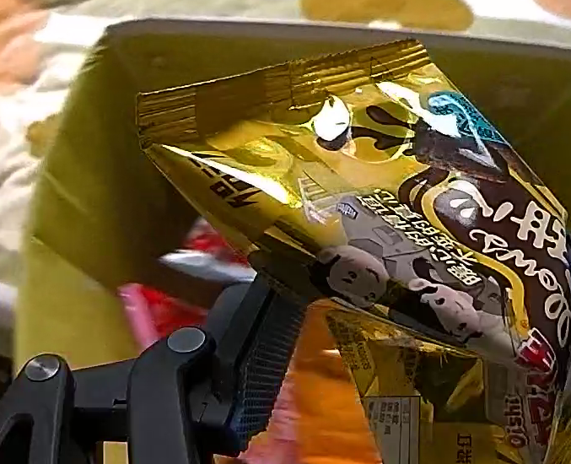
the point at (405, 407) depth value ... 11 cm
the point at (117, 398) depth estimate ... 8 cm
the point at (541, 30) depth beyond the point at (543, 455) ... 58 cm
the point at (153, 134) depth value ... 9 cm
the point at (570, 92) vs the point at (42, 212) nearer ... the point at (42, 212)
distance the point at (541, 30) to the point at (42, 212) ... 74 cm
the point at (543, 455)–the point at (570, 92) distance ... 25 cm
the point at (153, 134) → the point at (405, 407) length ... 8 cm
